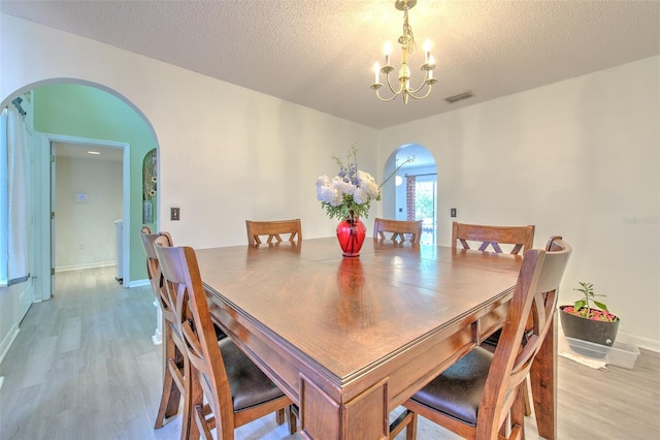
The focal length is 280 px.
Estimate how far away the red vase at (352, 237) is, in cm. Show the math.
Edges: (350, 219), (350, 257)
Actual span ≈ 20.7 cm
Span in pixels = 257 - 219 = 38 px
Depth = focal length * actual span / span in pixels = 280 * 20.7 / 38 = 152.5 cm
